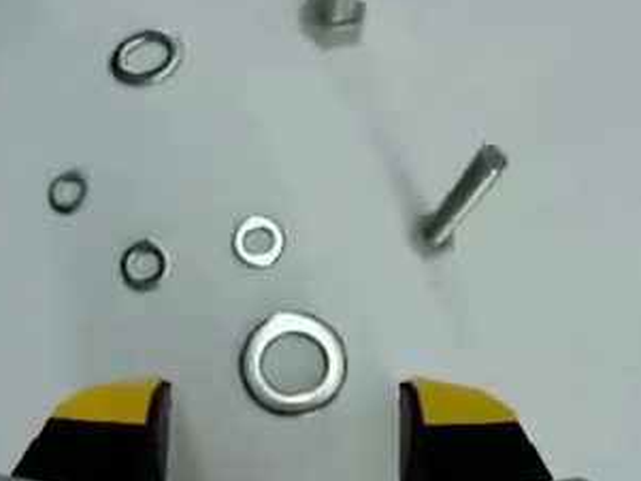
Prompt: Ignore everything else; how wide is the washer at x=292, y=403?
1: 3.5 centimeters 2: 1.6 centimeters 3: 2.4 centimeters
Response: 1

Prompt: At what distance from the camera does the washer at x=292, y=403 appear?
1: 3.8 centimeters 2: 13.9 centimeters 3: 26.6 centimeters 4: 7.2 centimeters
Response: 2

